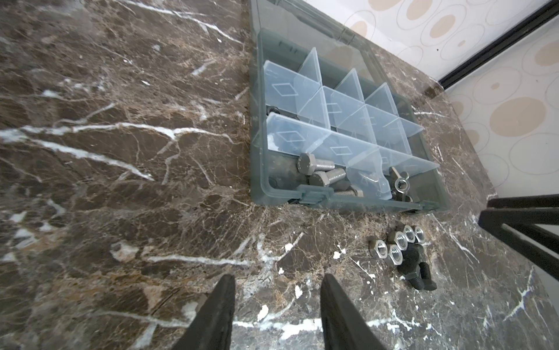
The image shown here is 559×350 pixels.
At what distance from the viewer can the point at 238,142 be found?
0.223 metres

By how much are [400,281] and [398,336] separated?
57 millimetres

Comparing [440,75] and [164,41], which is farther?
[440,75]

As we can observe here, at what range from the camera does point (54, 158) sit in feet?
0.478

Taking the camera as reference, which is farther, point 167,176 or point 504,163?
point 504,163

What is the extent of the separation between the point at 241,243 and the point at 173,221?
6.1 cm

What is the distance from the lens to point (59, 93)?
162 mm

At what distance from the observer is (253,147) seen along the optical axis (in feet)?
0.673

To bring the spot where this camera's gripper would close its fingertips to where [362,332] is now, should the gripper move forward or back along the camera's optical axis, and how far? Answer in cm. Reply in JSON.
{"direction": "back", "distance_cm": 3.2}

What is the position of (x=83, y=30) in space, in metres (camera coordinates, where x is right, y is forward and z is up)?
(-0.188, 0.190, 0.130)

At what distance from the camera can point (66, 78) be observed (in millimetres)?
168

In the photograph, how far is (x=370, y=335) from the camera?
0.201 ft

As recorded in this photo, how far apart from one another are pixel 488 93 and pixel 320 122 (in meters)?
0.762

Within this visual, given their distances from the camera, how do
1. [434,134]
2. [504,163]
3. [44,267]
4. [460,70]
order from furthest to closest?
1. [460,70]
2. [504,163]
3. [434,134]
4. [44,267]

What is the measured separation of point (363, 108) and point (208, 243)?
0.243 m

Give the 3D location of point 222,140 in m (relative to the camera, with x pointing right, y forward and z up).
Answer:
(-0.061, 0.214, 0.034)

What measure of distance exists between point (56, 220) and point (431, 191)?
0.432 metres

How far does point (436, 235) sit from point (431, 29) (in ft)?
1.839

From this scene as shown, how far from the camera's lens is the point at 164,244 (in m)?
0.157

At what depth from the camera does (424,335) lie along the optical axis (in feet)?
0.799

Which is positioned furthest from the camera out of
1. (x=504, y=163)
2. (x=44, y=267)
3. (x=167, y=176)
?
(x=504, y=163)

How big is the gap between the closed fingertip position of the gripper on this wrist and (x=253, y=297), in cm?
9.5

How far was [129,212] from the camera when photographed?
15.4 cm

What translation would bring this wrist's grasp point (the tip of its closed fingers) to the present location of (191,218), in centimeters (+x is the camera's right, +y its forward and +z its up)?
(-7.5, 7.9, 1.4)

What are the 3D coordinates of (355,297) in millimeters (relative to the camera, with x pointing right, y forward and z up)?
(87, 219, -129)

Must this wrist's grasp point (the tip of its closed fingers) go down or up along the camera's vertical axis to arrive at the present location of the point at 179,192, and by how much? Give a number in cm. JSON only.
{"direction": "up", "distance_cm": 3.6}

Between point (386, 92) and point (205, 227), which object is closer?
point (205, 227)
